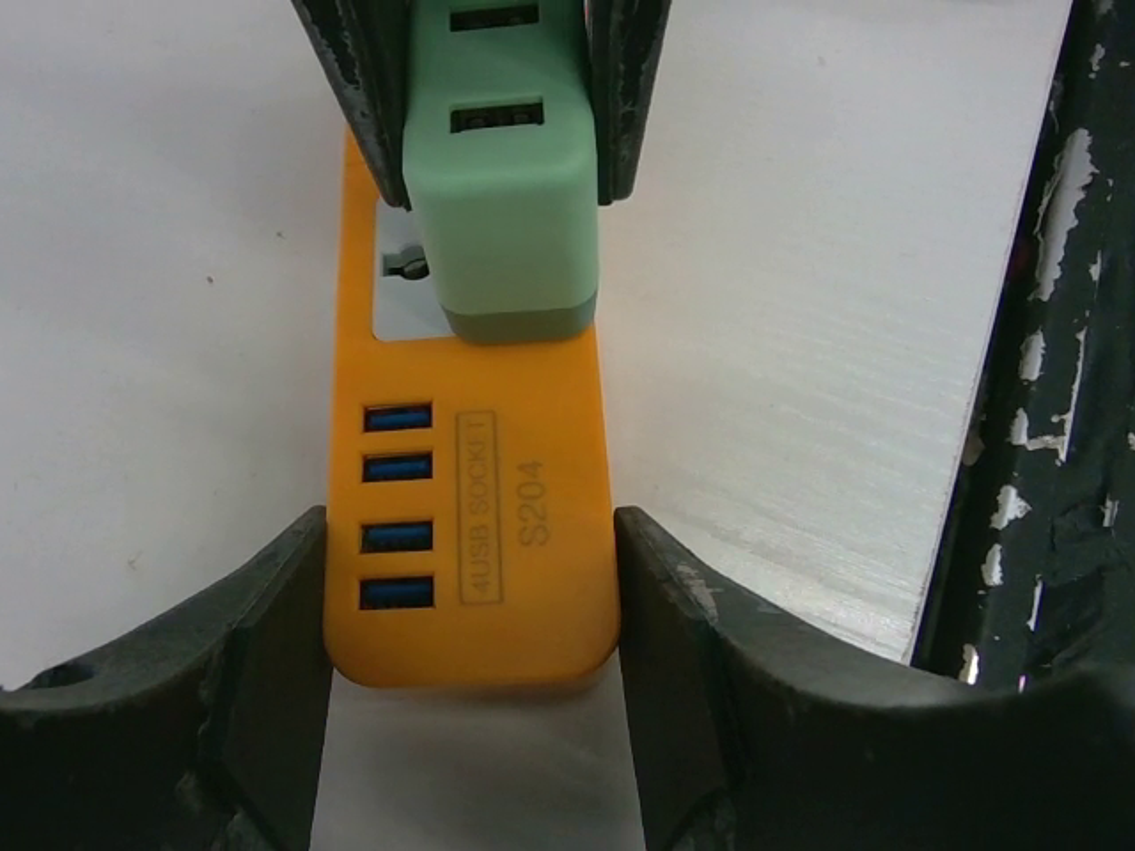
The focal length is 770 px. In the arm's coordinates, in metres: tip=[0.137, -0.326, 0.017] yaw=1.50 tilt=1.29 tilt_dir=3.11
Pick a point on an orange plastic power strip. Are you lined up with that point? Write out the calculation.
Orange plastic power strip: pixel (470, 541)
Going straight down, the gripper lands at: (480, 524)
Gap right in the image ≈ 0.002 m
Gap up in the image ≈ -0.010 m
Image right, in the arm's axes = (cos(yaw), sin(yaw)) = (cos(1.50), sin(1.50)) = (0.071, 0.997)
Image up, in the arm's axes = (-sin(yaw), cos(yaw)) = (-0.997, 0.071)
Move = gap right × image right + gap up × image up = 0.002 × (0.071, 0.997) + (-0.010) × (-0.997, 0.071) = (0.010, 0.001) m
Goal = tip + move = (0.137, -0.326) + (0.010, 0.001) = (0.147, -0.325) m
Distance to move = √(0.010² + 0.001²) = 0.010 m
Lined up (within 0.02 m)? 0.010 < 0.02, so yes
